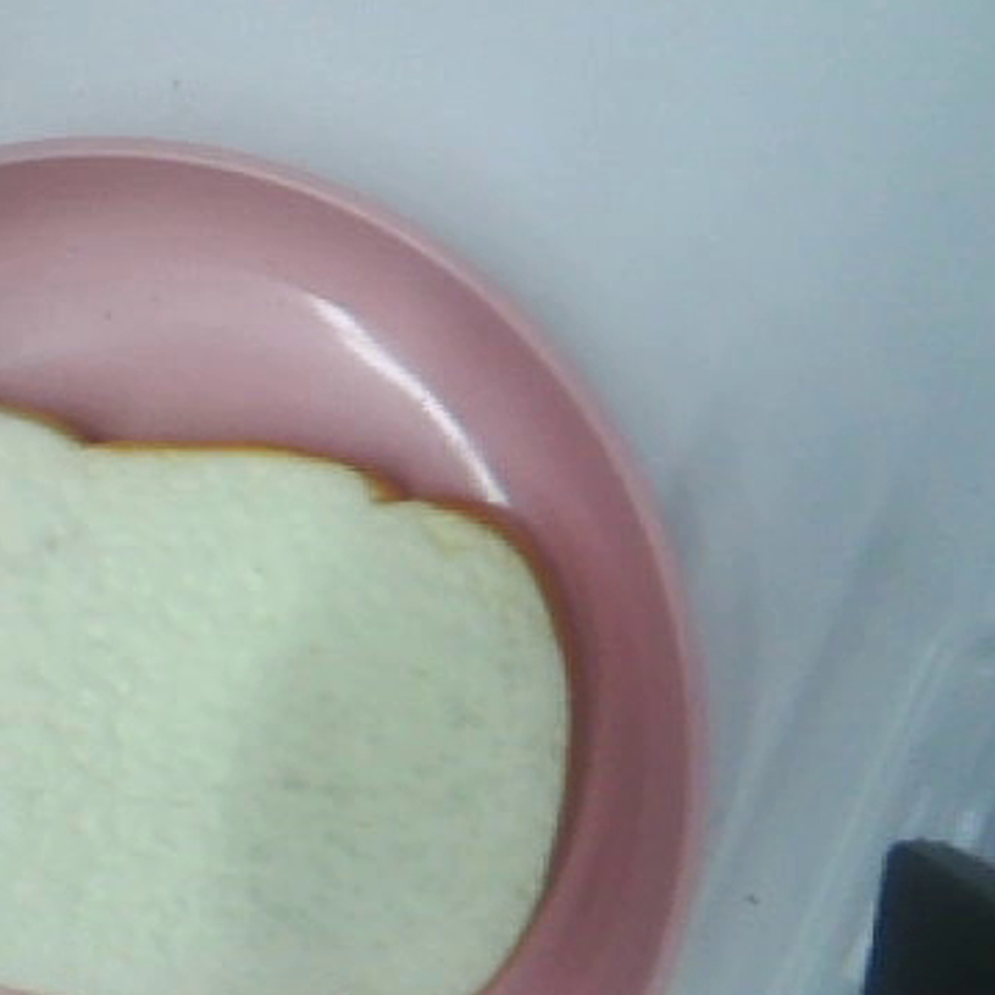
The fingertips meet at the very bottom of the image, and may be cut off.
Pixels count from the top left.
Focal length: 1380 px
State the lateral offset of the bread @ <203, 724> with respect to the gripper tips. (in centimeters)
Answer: For the bread @ <203, 724>: 1.7 centimeters left.
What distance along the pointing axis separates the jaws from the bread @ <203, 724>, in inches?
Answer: 4.7 inches from the fingertips.
